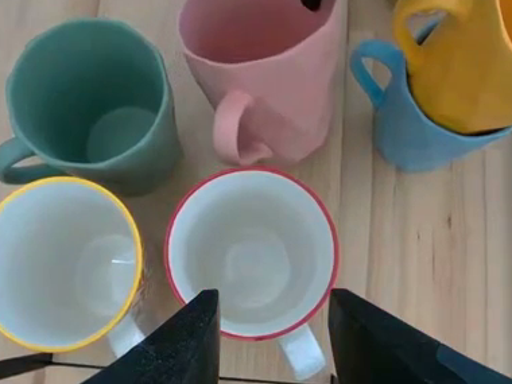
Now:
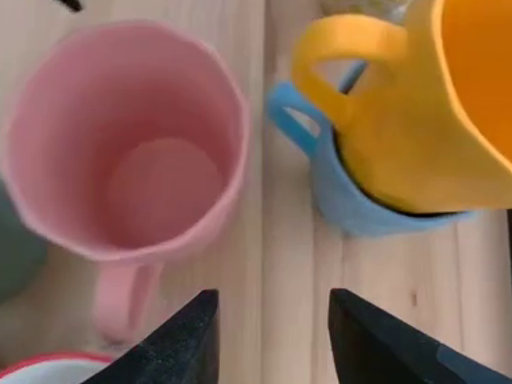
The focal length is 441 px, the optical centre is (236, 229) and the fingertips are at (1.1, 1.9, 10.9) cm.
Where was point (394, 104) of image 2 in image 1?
[459, 44]
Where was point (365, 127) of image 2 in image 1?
[435, 65]
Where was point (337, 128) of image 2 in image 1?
[410, 71]
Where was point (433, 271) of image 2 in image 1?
[465, 200]
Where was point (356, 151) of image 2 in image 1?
[424, 87]
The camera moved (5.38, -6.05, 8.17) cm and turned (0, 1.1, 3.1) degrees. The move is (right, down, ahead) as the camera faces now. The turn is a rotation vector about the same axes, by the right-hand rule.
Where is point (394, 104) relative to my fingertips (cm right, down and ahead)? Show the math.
In image 1: (459, 44)
Lens distortion: small
With the camera's turn undone = (459, 44) rotated by (0, -1.1, -3.1) degrees = (438, 34)
Shift in y = 34 - 104 = -70 px
Pixels from centre = 34 - 229 = -195 px
Depth = (focal length * move down - pixels from centre * move ahead) / shift = (441 * (-6.05) - (-195) * 8.17) / (-70) = (-2668.05 - (-1593.15)) / (-70) = -1074.9 / (-70) = 15.4 cm
Right of the camera = (x - centre x) * depth / focal length = (394 - 236) * 15.4 / 441 = 5.5 cm
Down from the camera = (y - centre y) * depth / focal length = (104 - 229) * 15.4 / 441 = -4.4 cm
From the fingertips = (right, down, depth) - fingertips = (5.5, -4.4, 15.4) - (1.1, 1.9, 10.9) = (4.4, -6.3, 4.5) cm
Would the fingertips close on that exact spot? no
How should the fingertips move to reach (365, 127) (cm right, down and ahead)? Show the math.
In image 1: (435, 65)
Lens distortion: small
With the camera's turn undone = (435, 65) rotated by (0, -1.1, -3.1) degrees = (416, 56)
Shift in y = 56 - 127 = -71 px
Pixels from centre = 56 - 229 = -173 px
Depth = (focal length * move down - pixels from centre * move ahead) / shift = (441 * (-6.05) - (-173) * 8.17) / (-71) = (-2668.05 - (-1413.41)) / (-71) = -1254.64 / (-71) = 17.7 cm
Right of the camera = (x - centre x) * depth / focal length = (365 - 236) * 17.7 / 441 = 5.2 cm
Down from the camera = (y - centre y) * depth / focal length = (127 - 229) * 17.7 / 441 = -4.1 cm
From the fingertips = (right, down, depth) - fingertips = (5.2, -4.1, 17.7) - (1.1, 1.9, 10.9) = (4.1, -6.0, 6.8) cm
Would the fingertips close on that exact spot? no
